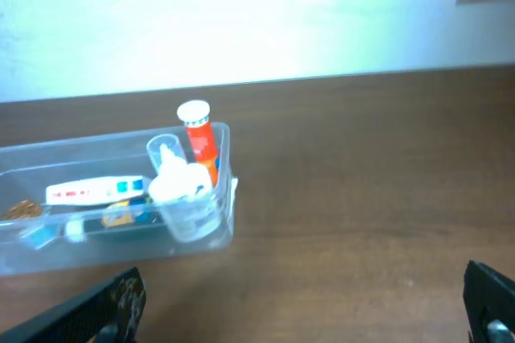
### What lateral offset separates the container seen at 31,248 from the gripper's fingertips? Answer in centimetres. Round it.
left: 27 centimetres

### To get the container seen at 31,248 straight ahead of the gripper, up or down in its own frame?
down

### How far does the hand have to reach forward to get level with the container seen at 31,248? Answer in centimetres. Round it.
18 centimetres

